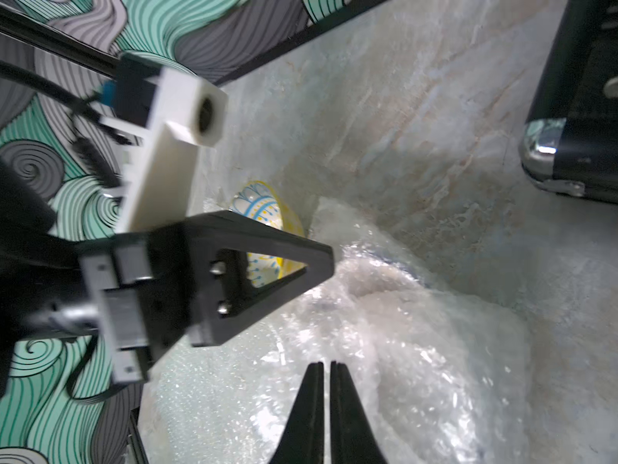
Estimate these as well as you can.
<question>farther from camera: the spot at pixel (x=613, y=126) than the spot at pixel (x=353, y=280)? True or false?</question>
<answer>false</answer>
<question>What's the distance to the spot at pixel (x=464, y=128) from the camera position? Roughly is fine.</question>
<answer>7 inches</answer>
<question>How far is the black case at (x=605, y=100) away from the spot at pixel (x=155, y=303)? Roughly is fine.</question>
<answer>7 inches</answer>
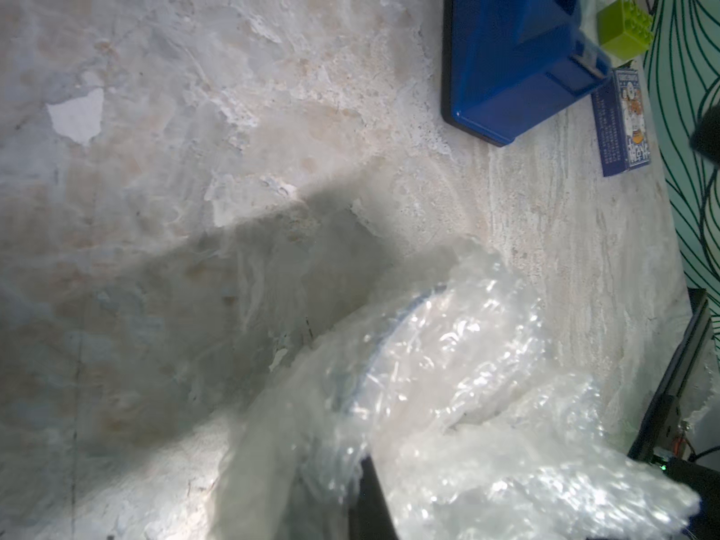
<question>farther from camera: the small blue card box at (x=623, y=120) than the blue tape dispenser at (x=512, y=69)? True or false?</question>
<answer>true</answer>
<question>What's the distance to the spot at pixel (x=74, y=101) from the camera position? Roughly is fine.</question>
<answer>4 inches</answer>
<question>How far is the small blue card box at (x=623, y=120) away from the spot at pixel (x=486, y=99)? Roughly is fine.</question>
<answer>9 inches</answer>
